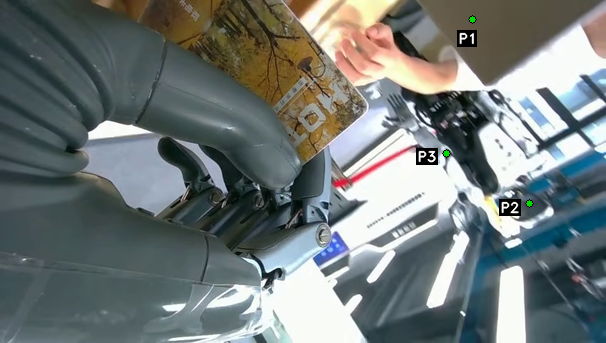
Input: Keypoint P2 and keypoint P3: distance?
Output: about 0.60 metres
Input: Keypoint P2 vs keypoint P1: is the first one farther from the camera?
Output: yes
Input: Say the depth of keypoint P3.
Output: about 1.83 metres
